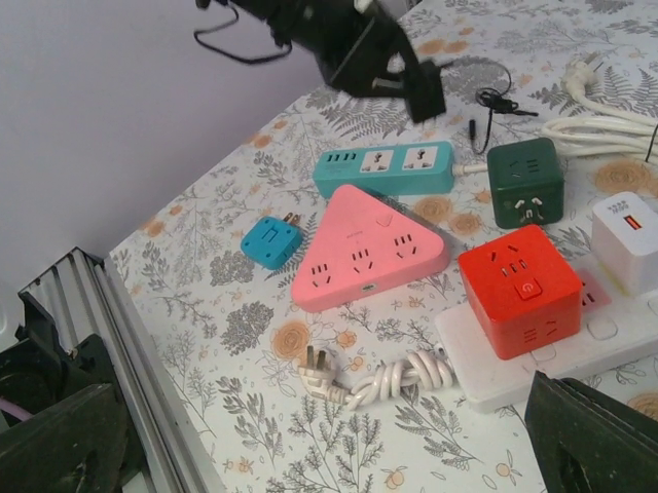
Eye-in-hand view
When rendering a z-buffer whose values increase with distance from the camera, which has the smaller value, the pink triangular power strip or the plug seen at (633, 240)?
the plug
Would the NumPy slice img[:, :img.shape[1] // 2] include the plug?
no
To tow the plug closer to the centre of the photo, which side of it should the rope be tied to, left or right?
left
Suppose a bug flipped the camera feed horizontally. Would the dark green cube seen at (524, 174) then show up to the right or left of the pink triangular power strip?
left
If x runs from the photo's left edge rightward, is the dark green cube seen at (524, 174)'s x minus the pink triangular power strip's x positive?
yes
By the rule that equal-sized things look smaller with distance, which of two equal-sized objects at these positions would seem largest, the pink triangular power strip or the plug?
the plug
